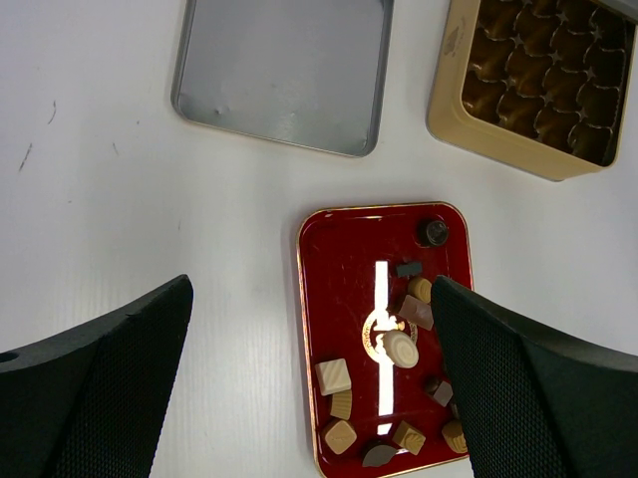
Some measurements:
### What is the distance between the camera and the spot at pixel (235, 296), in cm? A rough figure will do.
34cm

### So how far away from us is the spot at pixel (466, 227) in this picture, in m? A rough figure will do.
0.37m

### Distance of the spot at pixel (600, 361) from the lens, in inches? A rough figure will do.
3in

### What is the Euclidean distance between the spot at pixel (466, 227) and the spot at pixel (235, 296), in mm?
223mm

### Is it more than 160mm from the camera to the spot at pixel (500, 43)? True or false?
true

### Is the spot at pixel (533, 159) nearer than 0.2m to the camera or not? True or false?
false

